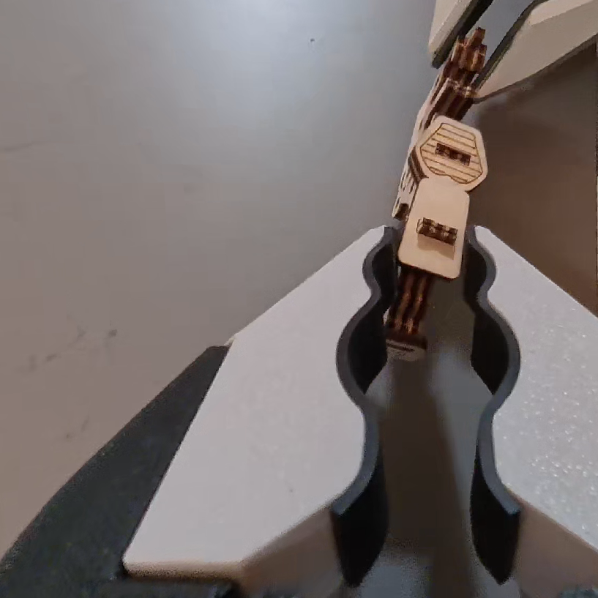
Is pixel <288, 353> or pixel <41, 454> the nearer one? Pixel <288, 353>.
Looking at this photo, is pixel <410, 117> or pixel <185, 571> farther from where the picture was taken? Pixel <410, 117>.
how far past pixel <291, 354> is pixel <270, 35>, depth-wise Approx. 11.4 centimetres.
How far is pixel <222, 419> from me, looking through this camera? Approx. 8.7 centimetres.
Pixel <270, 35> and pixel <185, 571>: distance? Approx. 18.5 centimetres.
